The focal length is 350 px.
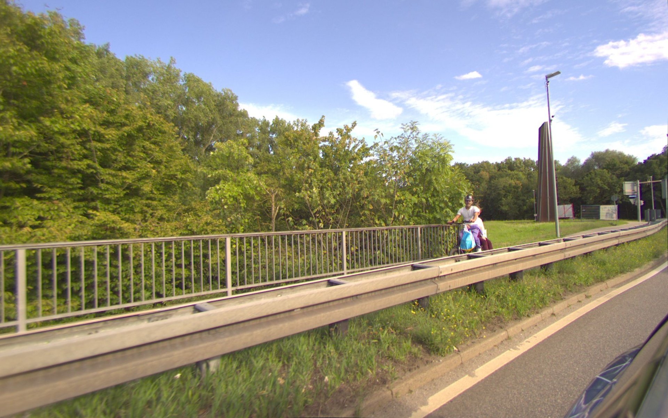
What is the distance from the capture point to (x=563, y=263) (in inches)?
271

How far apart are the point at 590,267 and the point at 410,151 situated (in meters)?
5.01

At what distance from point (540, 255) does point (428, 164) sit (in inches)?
161

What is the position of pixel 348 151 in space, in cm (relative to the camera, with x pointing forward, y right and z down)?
(1313, 71, -196)

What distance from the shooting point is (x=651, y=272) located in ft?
25.1

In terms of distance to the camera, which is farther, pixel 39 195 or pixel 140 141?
pixel 140 141

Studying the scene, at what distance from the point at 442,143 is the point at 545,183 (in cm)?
4073

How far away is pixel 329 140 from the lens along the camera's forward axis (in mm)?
14650

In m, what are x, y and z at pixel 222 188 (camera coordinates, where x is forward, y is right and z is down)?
(12.33, -3.81, -0.57)

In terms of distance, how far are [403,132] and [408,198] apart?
1.91 metres

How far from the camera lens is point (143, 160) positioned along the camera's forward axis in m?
11.7

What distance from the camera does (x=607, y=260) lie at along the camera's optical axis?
7.57 metres

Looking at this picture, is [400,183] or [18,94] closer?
[18,94]

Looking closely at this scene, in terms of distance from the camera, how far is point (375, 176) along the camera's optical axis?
10.8 meters

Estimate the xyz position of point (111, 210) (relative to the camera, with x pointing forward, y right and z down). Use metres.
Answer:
(9.31, -5.88, 0.15)

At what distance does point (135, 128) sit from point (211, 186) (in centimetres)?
366

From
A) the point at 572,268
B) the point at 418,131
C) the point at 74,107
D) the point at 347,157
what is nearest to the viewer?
the point at 572,268

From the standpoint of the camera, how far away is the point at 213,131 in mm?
68741

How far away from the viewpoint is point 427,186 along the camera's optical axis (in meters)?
10.2

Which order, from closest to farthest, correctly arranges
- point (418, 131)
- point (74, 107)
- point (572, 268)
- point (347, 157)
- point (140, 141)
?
1. point (572, 268)
2. point (74, 107)
3. point (418, 131)
4. point (140, 141)
5. point (347, 157)

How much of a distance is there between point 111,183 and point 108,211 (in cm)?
75

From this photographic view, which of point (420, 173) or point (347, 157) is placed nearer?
point (420, 173)

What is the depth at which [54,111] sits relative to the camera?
8148 millimetres
